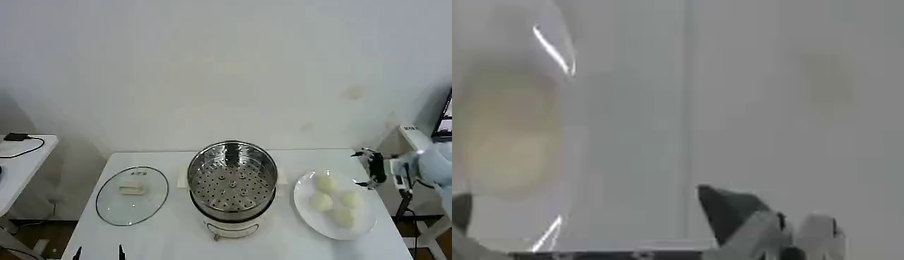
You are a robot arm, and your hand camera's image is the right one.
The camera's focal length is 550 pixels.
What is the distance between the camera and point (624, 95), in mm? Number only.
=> 519
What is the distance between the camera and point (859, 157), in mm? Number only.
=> 474
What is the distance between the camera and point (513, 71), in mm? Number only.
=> 414
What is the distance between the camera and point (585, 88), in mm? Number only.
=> 479
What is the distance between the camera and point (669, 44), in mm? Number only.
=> 574
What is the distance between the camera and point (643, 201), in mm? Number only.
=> 534
